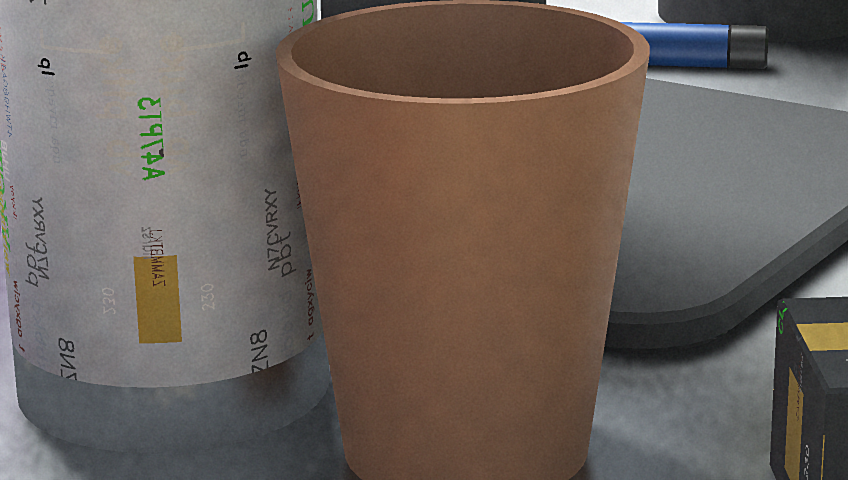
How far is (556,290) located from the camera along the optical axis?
40.1 cm

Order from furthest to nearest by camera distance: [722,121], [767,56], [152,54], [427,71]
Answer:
[767,56], [722,121], [427,71], [152,54]

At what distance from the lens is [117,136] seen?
0.417 m

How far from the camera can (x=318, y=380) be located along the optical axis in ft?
1.516

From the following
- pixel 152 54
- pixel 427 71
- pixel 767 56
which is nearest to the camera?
pixel 152 54

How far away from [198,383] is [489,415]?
66 millimetres

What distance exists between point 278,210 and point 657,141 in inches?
7.35

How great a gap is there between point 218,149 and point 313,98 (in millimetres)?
38

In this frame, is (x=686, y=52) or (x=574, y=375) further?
(x=686, y=52)

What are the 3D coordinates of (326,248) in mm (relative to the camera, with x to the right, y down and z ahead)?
(-19, 2, 408)

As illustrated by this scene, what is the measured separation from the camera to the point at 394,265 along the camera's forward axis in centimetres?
39.6

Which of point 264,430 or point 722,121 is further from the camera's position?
point 722,121

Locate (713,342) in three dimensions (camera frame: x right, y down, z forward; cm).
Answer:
(6.7, 2.4, 49.0)

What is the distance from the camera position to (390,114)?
0.381 metres

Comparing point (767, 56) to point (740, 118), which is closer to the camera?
point (740, 118)

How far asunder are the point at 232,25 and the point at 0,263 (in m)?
0.154

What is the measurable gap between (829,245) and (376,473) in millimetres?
163

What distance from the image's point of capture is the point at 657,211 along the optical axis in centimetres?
54.3

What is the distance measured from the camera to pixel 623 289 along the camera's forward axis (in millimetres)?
495

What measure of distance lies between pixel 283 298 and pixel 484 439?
5.8cm

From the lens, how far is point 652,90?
0.640 meters

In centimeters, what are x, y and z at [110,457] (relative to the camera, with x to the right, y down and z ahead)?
(-6.5, 4.5, 44.0)

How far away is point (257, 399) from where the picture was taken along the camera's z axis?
445 mm
